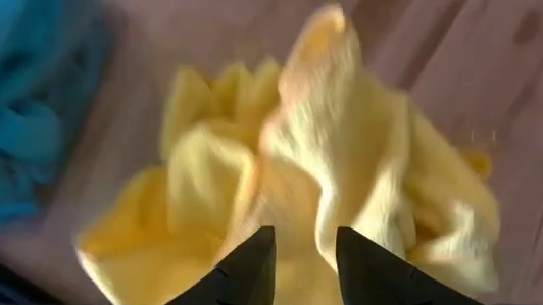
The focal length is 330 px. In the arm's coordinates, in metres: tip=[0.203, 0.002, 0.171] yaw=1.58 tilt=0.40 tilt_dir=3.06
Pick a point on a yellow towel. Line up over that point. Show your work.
Yellow towel: pixel (303, 151)
Where the gripper would land: (294, 228)
Gap right in the picture ~ 0.003 m
Gap up in the picture ~ 0.039 m
Picture right, in the arm's axes = (cos(yaw), sin(yaw)) = (cos(1.58), sin(1.58)) = (-0.009, 1.000)
Picture up, in the arm's axes = (-sin(yaw), cos(yaw)) = (-1.000, -0.009)
Move = gap right * picture right + gap up * picture up = 0.003 * (-0.009, 1.000) + 0.039 * (-1.000, -0.009) = (-0.039, 0.003) m
Goal = tip + move = (0.203, 0.002) + (-0.039, 0.003) = (0.164, 0.005) m
Length of the move = sqrt((-0.039)**2 + 0.003**2) = 0.039 m
Lined up to begin with (within 0.02 m)? 0.039 >= 0.02, so no
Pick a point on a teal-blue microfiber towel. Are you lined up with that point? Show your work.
Teal-blue microfiber towel: pixel (29, 44)
Where the gripper would land: (294, 228)
Gap right in the picture ~ -0.152 m
Gap up in the picture ~ 0.105 m
Picture right, in the arm's axes = (cos(yaw), sin(yaw)) = (cos(1.58), sin(1.58)) = (-0.009, 1.000)
Picture up, in the arm's axes = (-sin(yaw), cos(yaw)) = (-1.000, -0.009)
Move = gap right * picture right + gap up * picture up = -0.152 * (-0.009, 1.000) + 0.105 * (-1.000, -0.009) = (-0.104, -0.153) m
Goal = tip + move = (0.203, 0.002) + (-0.104, -0.153) = (0.099, -0.151) m
Length of the move = sqrt((-0.104)**2 + (-0.153)**2) = 0.185 m
Lined up (within 0.02 m)? 0.185 >= 0.02, so no
